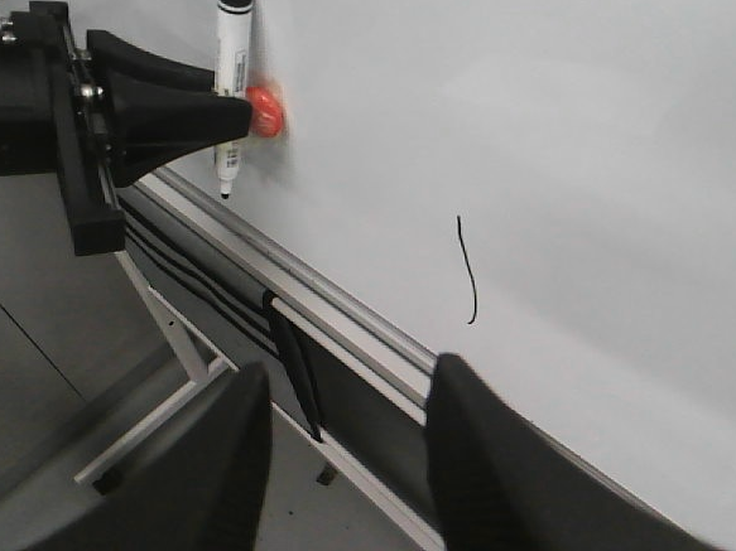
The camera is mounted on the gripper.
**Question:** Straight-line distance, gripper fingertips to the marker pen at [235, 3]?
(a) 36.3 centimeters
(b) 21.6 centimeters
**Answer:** b

